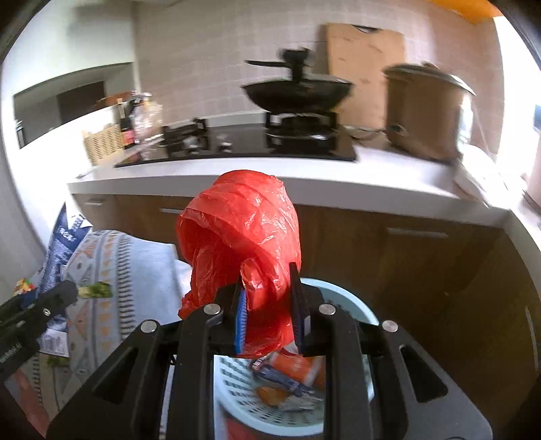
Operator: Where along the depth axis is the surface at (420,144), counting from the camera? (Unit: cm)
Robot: 37.7 cm
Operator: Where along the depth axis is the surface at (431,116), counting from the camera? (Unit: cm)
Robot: 32.4 cm
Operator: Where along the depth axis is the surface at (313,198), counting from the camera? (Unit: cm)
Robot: 33.6 cm
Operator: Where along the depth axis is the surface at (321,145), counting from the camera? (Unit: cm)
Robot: 43.9 cm
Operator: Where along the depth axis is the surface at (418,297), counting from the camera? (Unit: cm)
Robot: 42.9 cm
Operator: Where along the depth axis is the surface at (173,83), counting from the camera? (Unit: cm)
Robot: 79.2 cm
